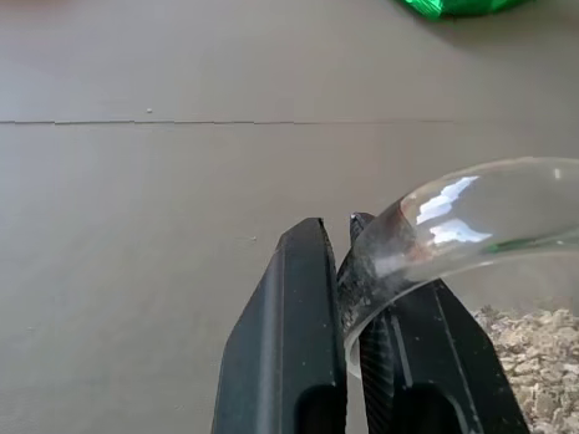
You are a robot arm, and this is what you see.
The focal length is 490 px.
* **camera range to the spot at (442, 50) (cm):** 28.7
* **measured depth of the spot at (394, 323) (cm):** 6.7
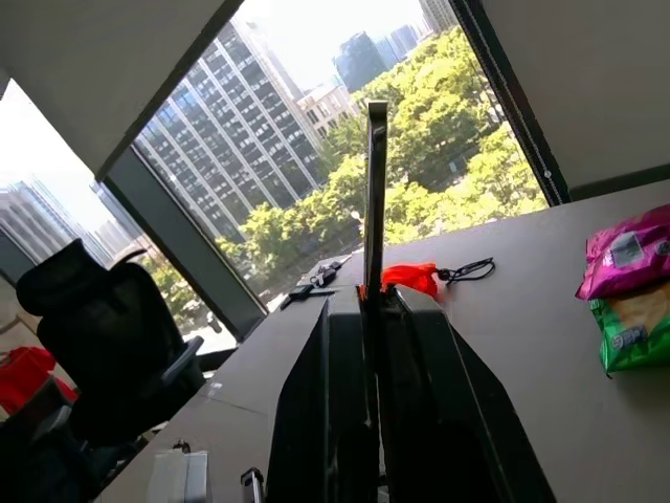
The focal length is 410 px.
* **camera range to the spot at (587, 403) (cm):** 30.1
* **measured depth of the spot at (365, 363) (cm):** 6.9
